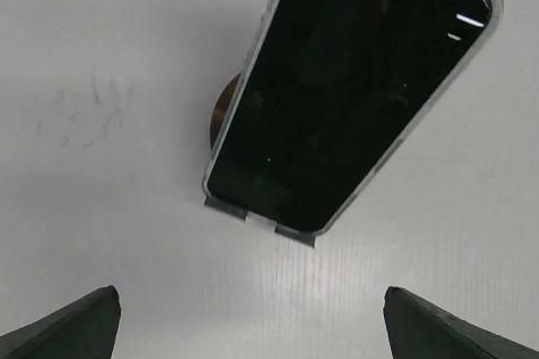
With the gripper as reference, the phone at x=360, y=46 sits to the right.
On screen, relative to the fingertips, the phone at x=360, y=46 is higher.
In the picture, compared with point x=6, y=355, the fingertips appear higher.
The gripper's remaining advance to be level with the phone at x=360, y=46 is 3 inches.
